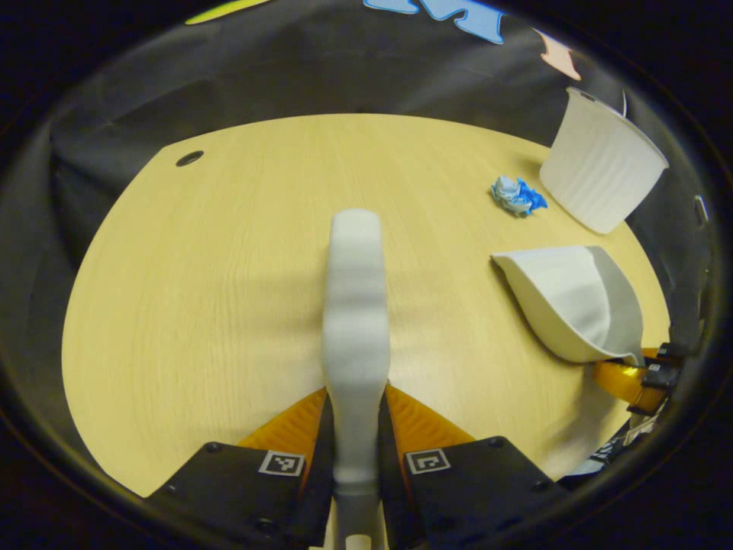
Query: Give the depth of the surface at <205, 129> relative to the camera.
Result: about 15.4 inches
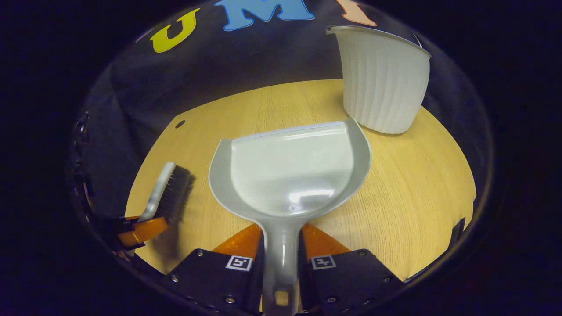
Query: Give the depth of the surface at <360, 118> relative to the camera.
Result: about 9.9 inches
